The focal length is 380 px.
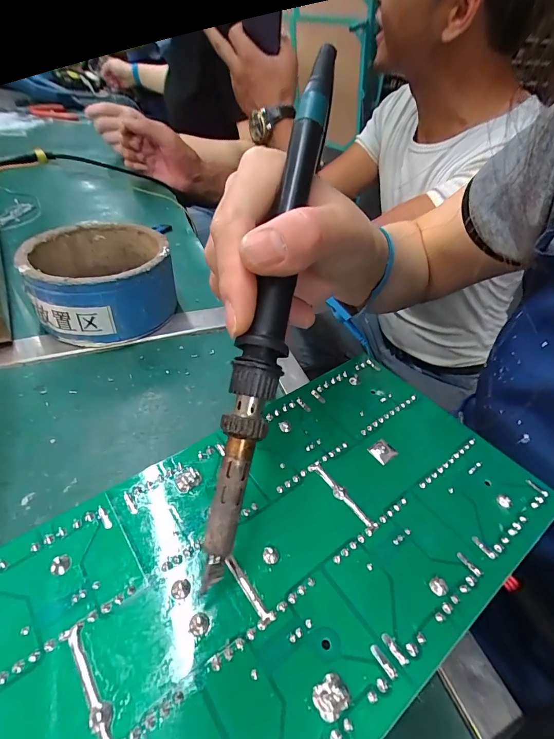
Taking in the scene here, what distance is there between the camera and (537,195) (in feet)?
0.828

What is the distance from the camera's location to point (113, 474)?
244 mm

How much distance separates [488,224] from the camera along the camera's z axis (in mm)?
285

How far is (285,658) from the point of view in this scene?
0.137 m

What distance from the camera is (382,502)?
0.184 metres

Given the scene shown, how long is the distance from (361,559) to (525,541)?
0.254ft

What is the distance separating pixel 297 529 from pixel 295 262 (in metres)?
0.118

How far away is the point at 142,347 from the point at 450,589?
28.4 cm

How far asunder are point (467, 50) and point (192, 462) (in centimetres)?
62.4

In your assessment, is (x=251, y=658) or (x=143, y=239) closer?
(x=251, y=658)

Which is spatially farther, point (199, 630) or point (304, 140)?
point (304, 140)

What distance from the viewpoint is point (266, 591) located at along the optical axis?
15.3 centimetres

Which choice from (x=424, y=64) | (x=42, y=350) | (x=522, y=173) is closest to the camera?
(x=522, y=173)

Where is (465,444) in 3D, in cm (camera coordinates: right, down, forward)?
(10.6, 4.2, 21.1)

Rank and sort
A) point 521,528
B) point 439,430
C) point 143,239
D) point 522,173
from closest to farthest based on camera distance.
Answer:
point 521,528
point 439,430
point 522,173
point 143,239

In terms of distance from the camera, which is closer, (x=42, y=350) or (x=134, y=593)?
(x=134, y=593)

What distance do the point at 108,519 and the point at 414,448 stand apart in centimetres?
15.9

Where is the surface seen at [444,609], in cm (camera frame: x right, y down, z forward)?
(6.8, 9.7, 15.1)

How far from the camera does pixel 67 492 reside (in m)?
0.234

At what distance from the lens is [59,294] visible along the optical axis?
28.7cm

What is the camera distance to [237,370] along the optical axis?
0.146 meters

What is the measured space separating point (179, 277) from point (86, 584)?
1.105 ft

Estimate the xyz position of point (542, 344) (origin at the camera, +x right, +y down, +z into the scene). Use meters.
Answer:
(0.156, -0.015, 0.220)
